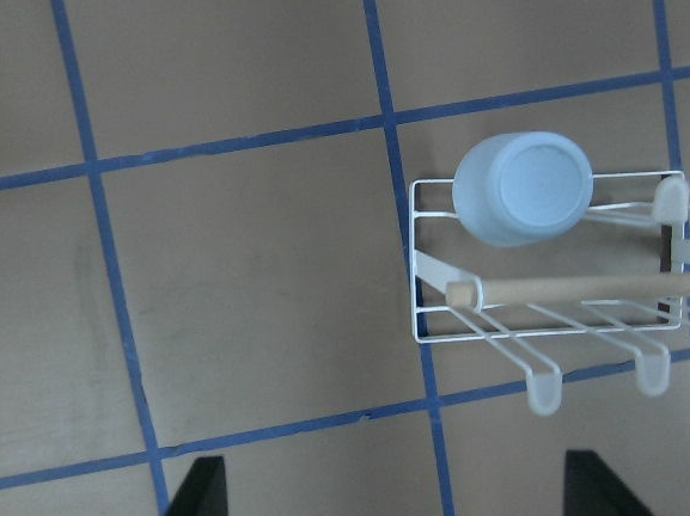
To line the gripper up with the cup, it should move 3.1 in right and 3.2 in up.
The axial distance from the jaws to the cup is 5.9 in.
